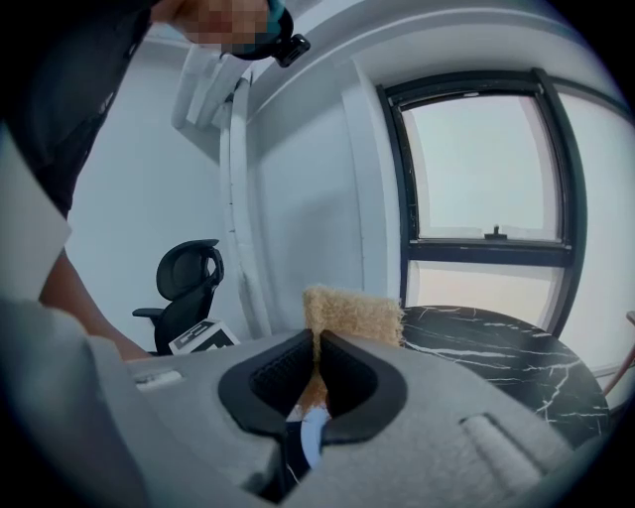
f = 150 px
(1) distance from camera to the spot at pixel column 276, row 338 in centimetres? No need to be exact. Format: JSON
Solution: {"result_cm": 9}
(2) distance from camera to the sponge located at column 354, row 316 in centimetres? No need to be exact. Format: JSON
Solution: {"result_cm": 10}
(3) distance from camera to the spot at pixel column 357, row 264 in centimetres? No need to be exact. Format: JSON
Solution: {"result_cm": 59}
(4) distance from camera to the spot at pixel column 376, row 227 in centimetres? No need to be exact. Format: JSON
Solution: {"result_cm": 49}
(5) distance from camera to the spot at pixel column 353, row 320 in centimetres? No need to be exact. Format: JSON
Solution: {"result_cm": 10}
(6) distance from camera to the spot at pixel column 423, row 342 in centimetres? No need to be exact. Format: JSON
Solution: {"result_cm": 33}
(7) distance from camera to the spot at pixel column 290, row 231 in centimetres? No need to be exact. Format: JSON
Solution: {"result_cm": 79}
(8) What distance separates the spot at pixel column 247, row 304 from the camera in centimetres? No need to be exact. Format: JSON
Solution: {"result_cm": 80}
